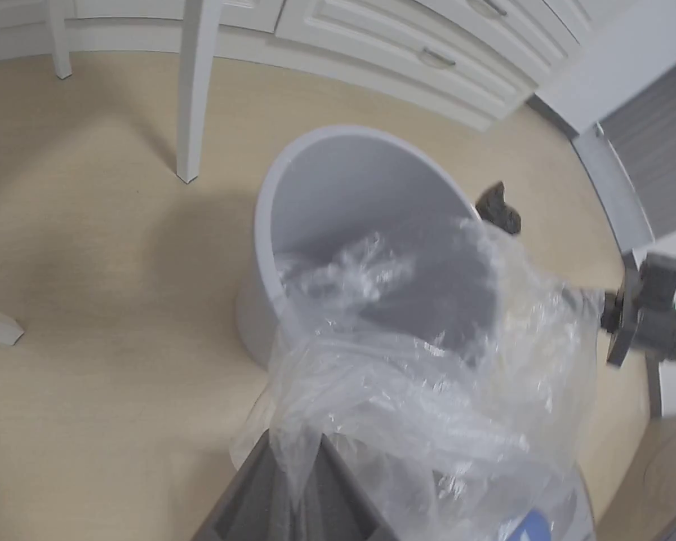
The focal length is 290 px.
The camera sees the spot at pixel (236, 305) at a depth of 364mm.
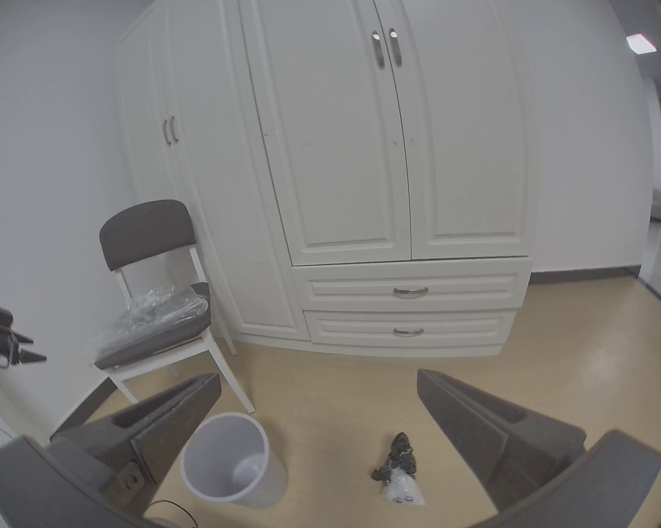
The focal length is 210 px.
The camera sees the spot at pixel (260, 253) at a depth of 763mm.
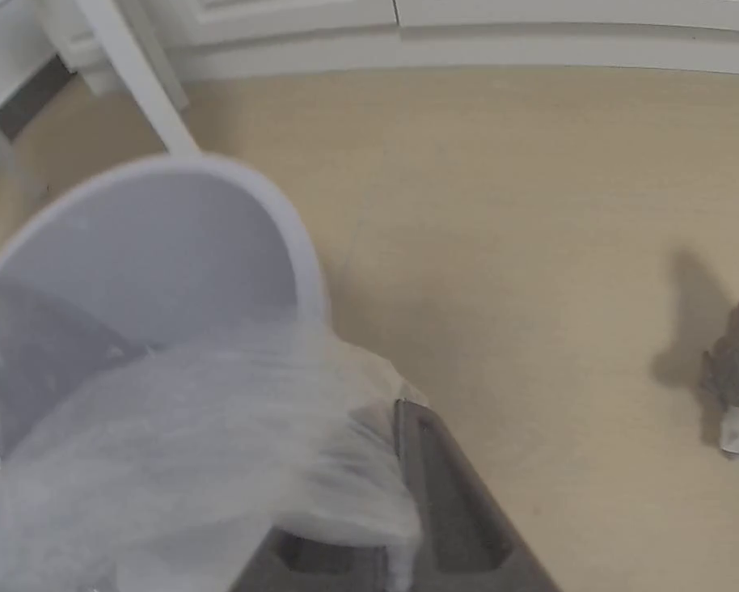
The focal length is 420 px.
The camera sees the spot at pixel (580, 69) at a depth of 521mm.
